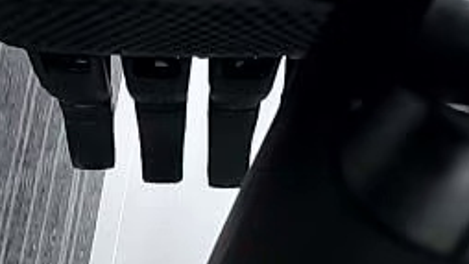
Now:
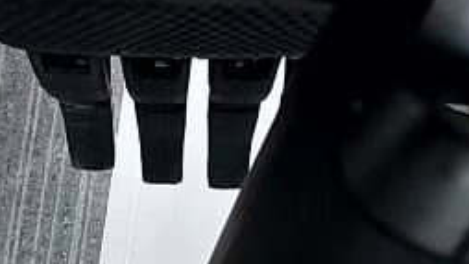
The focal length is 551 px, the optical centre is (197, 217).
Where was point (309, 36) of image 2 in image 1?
on the gripper
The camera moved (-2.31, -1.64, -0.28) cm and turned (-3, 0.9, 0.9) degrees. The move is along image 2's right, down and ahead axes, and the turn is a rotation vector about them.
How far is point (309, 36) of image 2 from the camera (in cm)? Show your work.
Match in image 1: it moves with the camera, so can't triangulate
Depth ≈ 7.6 cm
